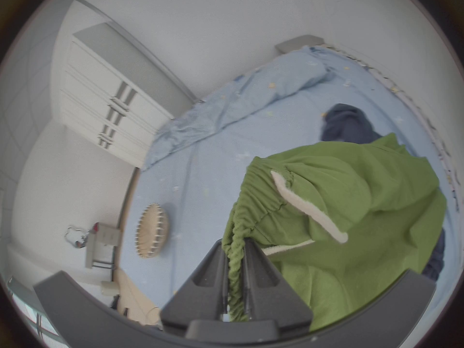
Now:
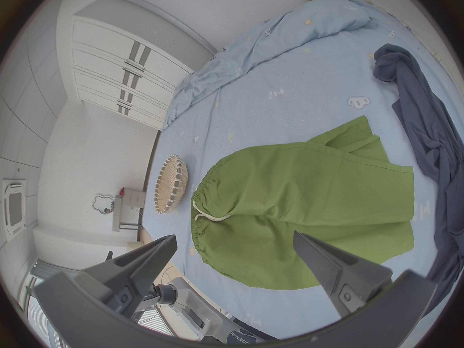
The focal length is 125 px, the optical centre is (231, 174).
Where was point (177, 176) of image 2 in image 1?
[159, 224]
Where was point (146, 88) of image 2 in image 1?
[129, 127]
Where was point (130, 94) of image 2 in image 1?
[113, 130]
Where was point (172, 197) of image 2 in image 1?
[155, 244]
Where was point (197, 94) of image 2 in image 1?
[176, 144]
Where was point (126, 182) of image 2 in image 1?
[100, 217]
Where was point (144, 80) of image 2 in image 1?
[127, 119]
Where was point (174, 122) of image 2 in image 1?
[153, 165]
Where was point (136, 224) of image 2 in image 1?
[110, 263]
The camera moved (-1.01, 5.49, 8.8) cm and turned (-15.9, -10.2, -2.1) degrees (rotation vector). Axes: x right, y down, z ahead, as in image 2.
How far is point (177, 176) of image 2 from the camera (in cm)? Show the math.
Same point in image 1: (159, 224)
Lens distortion: too large to triangulate
Depth by eye ≈ 44.9 cm
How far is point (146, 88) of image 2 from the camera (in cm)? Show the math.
Same point in image 1: (129, 127)
Lens distortion: too large to triangulate
Depth by eye ≈ 113.8 cm
